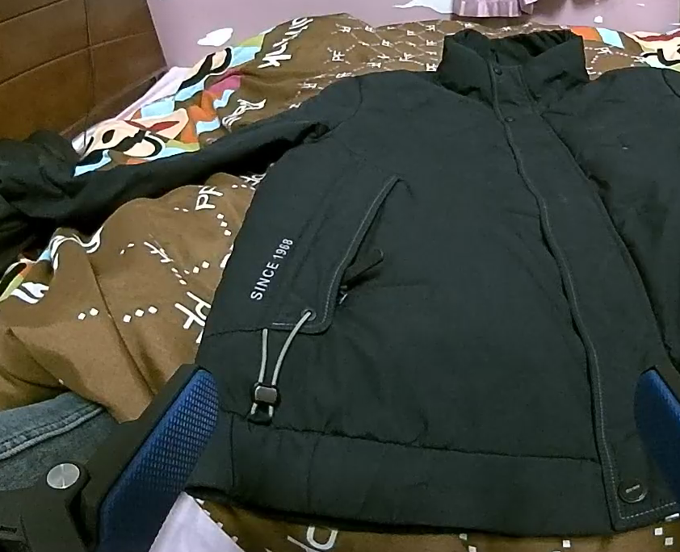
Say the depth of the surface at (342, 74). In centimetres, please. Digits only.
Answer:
82.4
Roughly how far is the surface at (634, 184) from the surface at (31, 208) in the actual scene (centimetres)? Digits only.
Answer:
61.6
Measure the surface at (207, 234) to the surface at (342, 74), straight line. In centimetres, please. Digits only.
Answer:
55.8
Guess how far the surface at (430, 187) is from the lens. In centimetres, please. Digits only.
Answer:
37.2
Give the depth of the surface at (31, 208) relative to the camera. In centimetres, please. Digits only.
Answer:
48.3
